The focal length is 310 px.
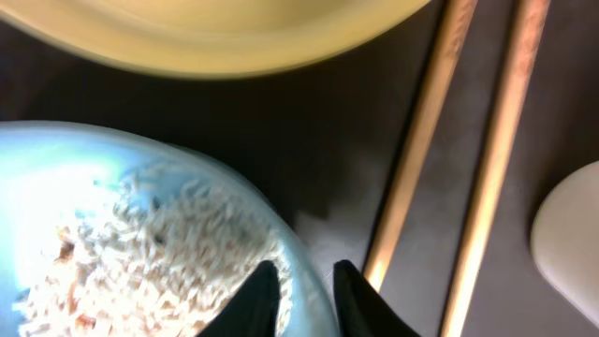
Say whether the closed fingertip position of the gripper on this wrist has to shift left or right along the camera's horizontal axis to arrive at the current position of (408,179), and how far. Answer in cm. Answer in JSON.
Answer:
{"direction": "right", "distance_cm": 3.9}

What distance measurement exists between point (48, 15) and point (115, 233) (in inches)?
2.72

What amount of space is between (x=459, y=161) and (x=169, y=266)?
0.353 feet

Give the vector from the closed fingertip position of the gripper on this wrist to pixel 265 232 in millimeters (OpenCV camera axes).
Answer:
(-11, -13, 4)

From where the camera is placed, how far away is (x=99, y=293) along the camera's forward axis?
9.8 cm

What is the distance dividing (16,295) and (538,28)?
18.7cm

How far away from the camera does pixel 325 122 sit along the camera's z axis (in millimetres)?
104

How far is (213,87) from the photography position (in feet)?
0.327

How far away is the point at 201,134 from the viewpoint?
10.3 cm

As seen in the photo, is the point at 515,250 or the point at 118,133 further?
the point at 515,250

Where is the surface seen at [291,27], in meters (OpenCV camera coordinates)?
(-0.003, -0.044, 0.094)

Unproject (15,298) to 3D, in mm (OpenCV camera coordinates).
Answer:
(-92, 41, 96)

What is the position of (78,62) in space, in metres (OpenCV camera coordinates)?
(-0.071, -0.034, 0.096)

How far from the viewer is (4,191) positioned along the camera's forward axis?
9.1 cm

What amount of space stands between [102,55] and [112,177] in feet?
0.124

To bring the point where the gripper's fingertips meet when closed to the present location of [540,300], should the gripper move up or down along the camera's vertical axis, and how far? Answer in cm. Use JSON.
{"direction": "down", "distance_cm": 2.3}

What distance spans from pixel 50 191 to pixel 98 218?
0.053ft

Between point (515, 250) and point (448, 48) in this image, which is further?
point (515, 250)

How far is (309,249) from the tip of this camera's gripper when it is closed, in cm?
2.1

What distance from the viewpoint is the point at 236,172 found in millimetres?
106

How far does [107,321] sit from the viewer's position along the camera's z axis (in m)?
0.099

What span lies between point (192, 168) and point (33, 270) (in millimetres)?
61

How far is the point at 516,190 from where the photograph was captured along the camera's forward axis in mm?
116

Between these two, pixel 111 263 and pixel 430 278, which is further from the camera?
pixel 430 278

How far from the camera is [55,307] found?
98 mm
